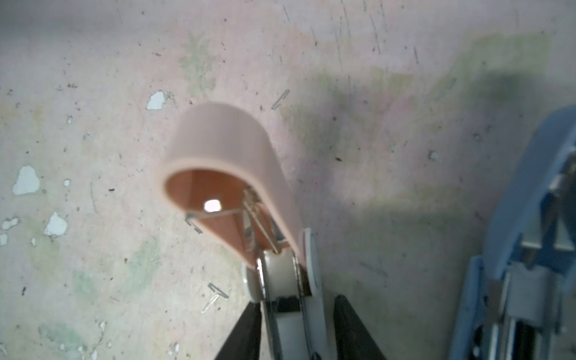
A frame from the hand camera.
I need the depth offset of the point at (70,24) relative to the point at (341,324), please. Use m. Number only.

0.063

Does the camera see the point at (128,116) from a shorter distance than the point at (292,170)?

Nope.

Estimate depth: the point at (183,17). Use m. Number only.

0.123

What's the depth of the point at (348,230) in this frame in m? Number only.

0.097

